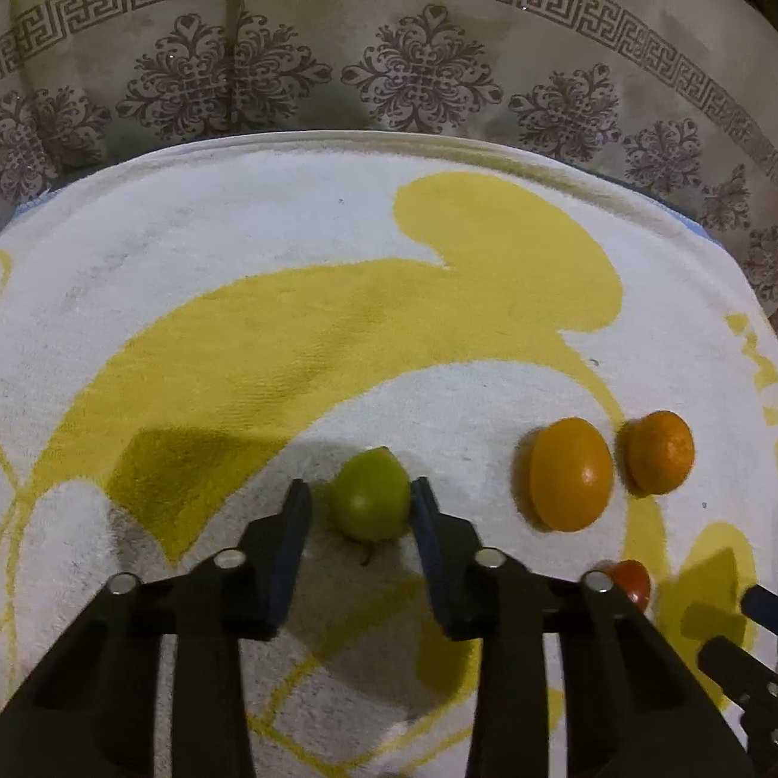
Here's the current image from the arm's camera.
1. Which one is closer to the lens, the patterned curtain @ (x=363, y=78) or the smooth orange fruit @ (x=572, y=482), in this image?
The smooth orange fruit
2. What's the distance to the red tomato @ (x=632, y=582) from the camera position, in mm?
Around 100 millimetres
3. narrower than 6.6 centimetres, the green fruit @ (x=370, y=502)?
Yes
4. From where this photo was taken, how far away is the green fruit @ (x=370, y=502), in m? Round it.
Around 0.11 metres
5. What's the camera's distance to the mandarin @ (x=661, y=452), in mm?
Around 118 millimetres
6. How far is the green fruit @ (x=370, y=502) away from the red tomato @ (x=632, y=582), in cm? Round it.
Around 11 centimetres
